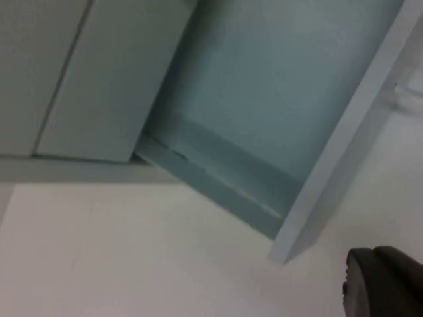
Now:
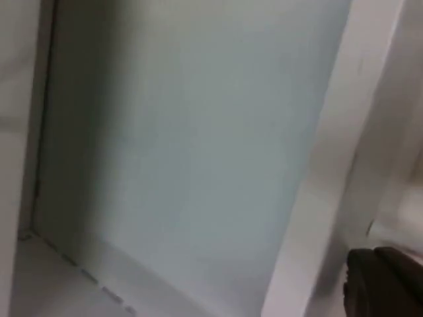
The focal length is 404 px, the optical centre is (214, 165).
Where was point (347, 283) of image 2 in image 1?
on the gripper
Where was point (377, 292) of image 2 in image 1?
on the gripper
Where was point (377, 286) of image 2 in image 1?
on the gripper
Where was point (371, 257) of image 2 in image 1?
on the gripper
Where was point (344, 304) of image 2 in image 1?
on the gripper
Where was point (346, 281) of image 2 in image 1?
on the gripper
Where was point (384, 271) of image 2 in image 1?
on the gripper
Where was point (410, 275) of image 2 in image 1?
on the gripper
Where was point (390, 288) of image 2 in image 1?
on the gripper
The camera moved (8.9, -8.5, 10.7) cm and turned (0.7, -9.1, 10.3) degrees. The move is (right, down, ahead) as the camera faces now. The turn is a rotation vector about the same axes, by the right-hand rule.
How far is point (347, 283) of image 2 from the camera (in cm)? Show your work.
Match in image 1: it moves with the camera, so can't triangulate
Estimated depth ≈ 12.0 cm
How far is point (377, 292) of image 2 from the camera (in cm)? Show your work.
Match in image 1: it moves with the camera, so can't triangulate
Estimated depth ≈ 9.1 cm
